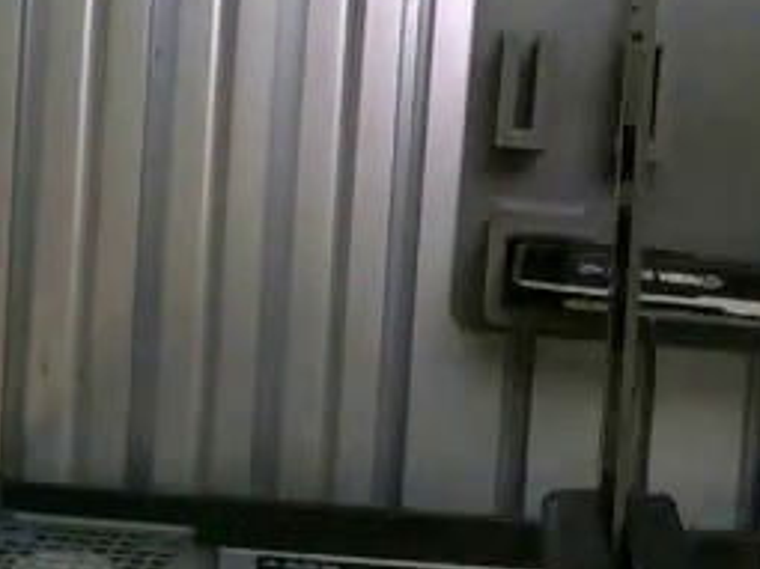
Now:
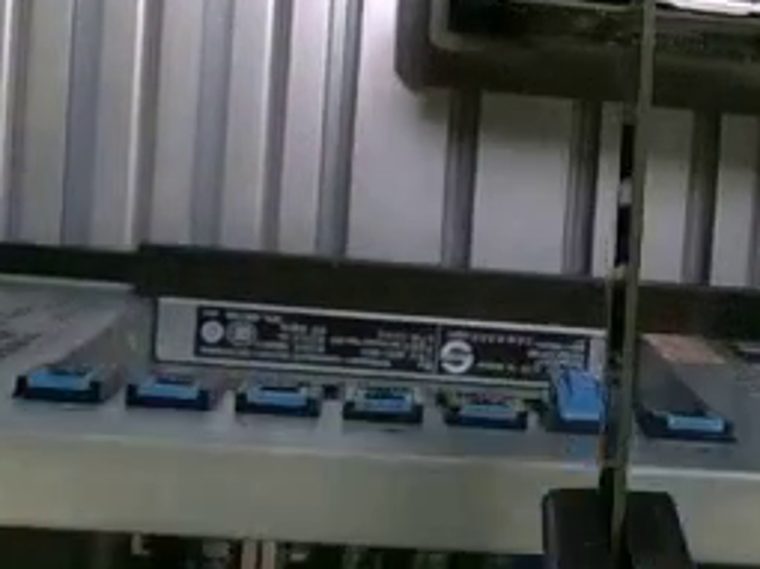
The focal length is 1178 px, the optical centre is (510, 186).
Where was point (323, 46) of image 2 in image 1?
[379, 288]
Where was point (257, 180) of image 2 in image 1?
[314, 419]
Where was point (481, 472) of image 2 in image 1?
out of view
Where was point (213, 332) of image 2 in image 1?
out of view
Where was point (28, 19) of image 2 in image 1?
[93, 264]
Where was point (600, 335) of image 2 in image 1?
out of view
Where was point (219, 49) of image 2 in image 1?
[277, 292]
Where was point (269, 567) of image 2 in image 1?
out of view
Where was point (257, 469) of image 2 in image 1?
out of view
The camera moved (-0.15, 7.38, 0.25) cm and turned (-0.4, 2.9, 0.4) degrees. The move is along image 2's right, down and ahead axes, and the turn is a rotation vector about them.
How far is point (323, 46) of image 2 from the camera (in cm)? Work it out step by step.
Match in image 1: (379, 288)
Lens distortion: small
Corrected for the turn = (379, 288) rotated by (0.4, -2.9, -0.4) degrees = (319, 282)
Shift in y = 282 − 46 = 236 px
Pixels from centre = 282 − 186 = 96 px
Depth = (focal length × move down − pixels from centre × move ahead) / shift = (1178 × 7.38 − 96 × 0.25) / 236 = (8693.64 − 24) / 236 = 8669.64 / 236 = 36.7 cm
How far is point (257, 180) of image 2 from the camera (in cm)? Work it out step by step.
Match in image 1: (314, 419)
Lens distortion: small
Corrected for the turn = (314, 419) rotated by (0.4, -2.9, -0.4) degrees = (254, 414)
Shift in y = 414 − 180 = 234 px
Pixels from centre = 414 − 186 = 228 px
Depth = (focal length × move down − pixels from centre × move ahead) / shift = (1178 × 7.38 − 228 × 0.25) / 234 = (8693.64 − 57) / 234 = 8636.64 / 234 = 36.9 cm
